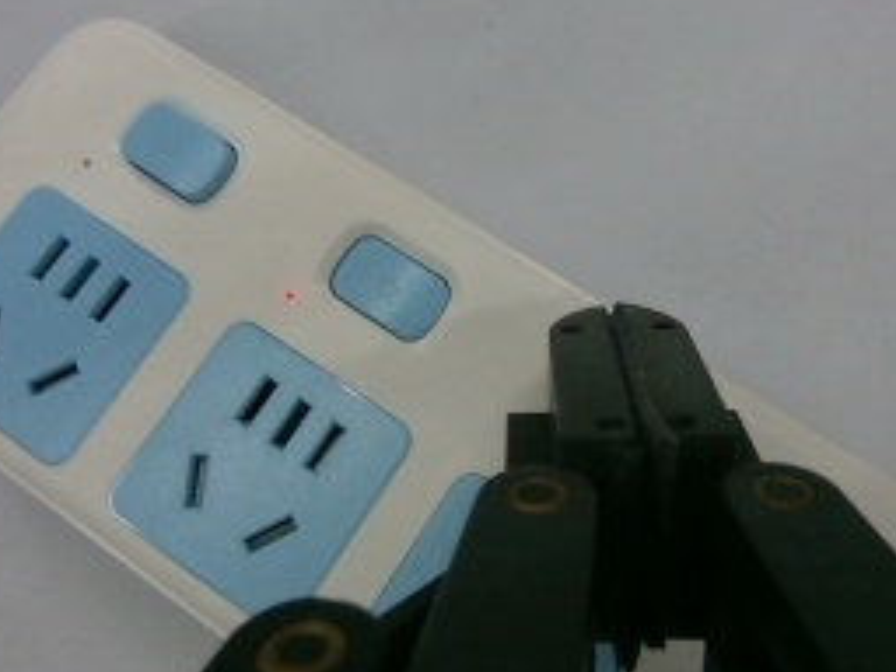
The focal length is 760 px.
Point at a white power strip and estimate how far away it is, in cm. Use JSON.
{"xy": [211, 330], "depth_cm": 11.6}
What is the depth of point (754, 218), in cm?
14.9
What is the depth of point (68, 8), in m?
0.17
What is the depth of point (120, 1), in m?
0.17
